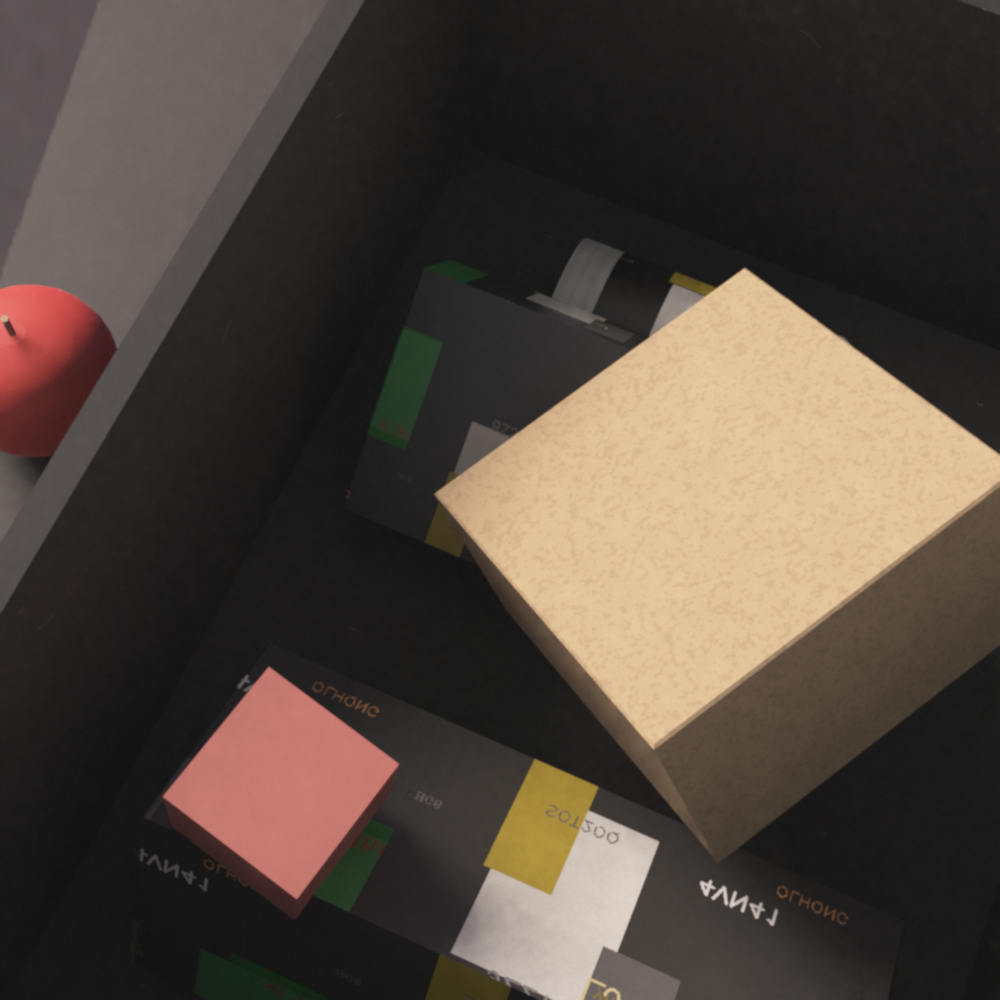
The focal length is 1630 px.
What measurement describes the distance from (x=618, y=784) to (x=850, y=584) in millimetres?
175

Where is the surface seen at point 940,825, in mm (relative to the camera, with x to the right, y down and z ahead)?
(149, 110, 549)

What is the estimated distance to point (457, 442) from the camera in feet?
1.780

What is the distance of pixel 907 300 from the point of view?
61.6cm

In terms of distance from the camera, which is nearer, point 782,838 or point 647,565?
point 647,565

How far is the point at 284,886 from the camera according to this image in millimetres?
402

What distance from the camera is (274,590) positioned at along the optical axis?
57.7 cm

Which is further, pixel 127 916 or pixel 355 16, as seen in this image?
pixel 127 916

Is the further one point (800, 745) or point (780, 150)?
point (780, 150)

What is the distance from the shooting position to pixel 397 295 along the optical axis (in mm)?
624

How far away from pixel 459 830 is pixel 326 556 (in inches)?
5.84

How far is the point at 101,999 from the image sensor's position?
1.714 ft

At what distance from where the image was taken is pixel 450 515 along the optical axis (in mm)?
473

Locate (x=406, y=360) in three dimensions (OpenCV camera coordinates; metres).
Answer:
(-0.031, -0.046, 0.541)

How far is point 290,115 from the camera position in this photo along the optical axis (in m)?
0.454

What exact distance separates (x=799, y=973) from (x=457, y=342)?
22.4 cm

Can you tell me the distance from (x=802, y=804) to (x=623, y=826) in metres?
0.099
